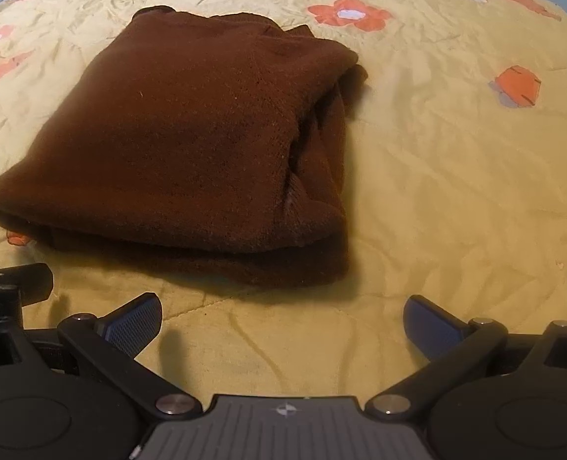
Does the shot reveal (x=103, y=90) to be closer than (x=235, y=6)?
Yes

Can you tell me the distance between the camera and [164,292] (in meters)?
0.17

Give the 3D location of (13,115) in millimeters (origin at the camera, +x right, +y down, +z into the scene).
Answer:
(-256, -104, 266)

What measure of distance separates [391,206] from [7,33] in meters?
0.63

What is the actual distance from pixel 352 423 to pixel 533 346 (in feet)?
0.17

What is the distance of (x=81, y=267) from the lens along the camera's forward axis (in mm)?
176

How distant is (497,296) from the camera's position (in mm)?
164

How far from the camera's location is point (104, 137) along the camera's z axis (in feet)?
0.58

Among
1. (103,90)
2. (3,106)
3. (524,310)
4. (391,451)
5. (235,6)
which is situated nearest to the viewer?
(391,451)

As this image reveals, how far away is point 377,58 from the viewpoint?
0.30 m

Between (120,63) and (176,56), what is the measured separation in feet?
0.14

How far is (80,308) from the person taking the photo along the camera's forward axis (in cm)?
16.2

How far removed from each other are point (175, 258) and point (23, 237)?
11.3 cm

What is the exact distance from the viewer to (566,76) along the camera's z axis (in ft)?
1.00

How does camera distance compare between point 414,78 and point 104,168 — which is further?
point 414,78

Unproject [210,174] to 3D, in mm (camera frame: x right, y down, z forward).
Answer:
(-33, -25, 165)

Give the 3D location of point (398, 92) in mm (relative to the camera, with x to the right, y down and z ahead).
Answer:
(91, -108, 264)

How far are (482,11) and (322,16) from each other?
0.865ft

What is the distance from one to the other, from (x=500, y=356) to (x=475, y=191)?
153mm

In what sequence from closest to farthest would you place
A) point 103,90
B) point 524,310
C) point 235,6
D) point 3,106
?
point 524,310 → point 103,90 → point 3,106 → point 235,6

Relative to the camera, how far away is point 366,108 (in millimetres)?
250

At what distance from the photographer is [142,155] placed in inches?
6.77

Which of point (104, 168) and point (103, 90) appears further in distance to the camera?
point (103, 90)
